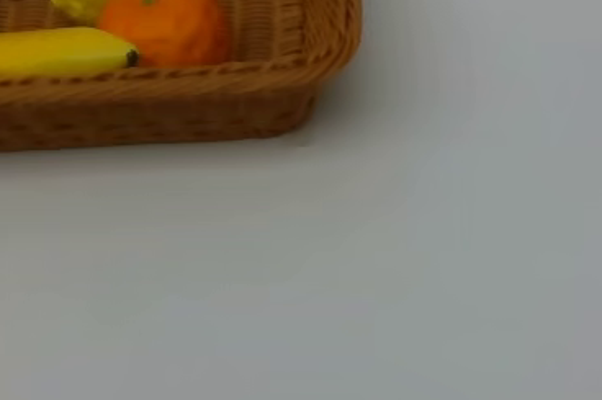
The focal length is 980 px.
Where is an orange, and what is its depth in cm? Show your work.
Pixel: (169, 17)
Edge pixels: (100, 20), (226, 20)
Span in the image = 226 - 100 = 126 px
Actual span ~ 6.9 cm
Depth = focal length * actual span / span in the image = 980 * 6.9 / 126 = 53.7 cm
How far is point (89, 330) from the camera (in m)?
0.482
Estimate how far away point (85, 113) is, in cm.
52.8
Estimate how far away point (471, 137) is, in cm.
54.5
